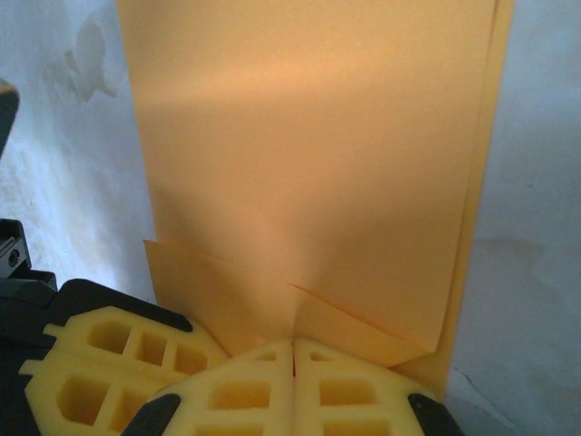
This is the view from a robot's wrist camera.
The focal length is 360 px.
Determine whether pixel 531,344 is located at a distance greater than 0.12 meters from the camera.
no

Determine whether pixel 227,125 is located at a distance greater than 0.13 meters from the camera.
no

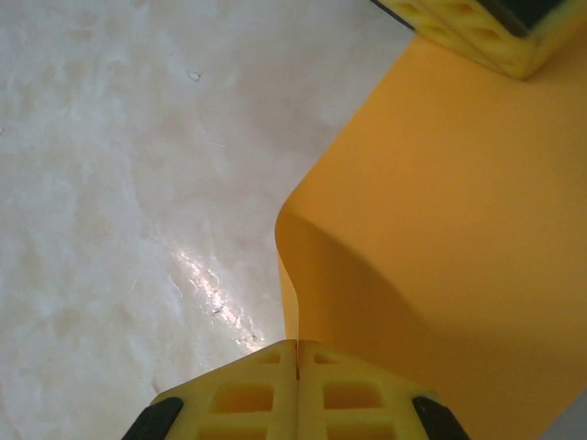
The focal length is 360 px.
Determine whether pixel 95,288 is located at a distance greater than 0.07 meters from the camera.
yes

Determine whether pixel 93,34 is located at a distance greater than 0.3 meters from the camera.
no

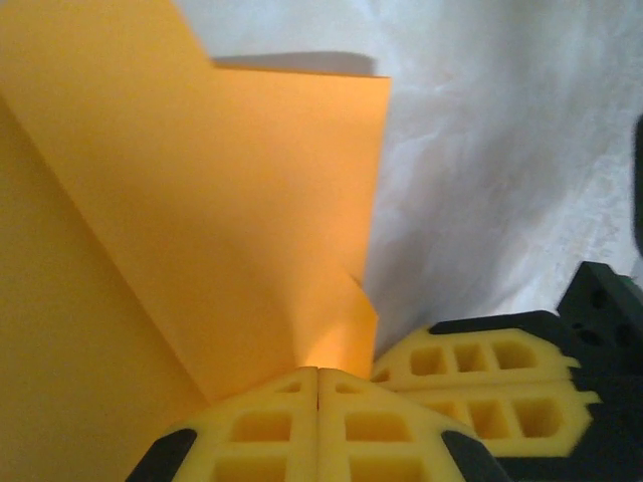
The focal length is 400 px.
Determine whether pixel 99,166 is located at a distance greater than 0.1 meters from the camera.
no

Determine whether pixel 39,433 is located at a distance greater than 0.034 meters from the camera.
yes

